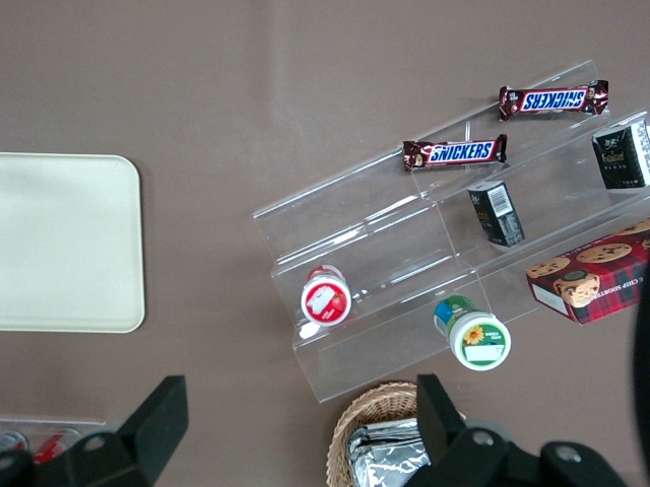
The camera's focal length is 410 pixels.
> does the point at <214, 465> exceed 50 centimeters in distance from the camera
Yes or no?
Yes.
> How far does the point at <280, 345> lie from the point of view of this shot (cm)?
Approximately 60.7 centimeters.
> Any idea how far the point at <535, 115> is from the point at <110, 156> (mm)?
Approximately 592 millimeters.
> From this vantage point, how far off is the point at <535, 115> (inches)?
Approximately 21.9 inches.
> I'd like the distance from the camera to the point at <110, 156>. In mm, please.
Approximately 568 millimeters.
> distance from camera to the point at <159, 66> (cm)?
Approximately 55.2 centimeters.
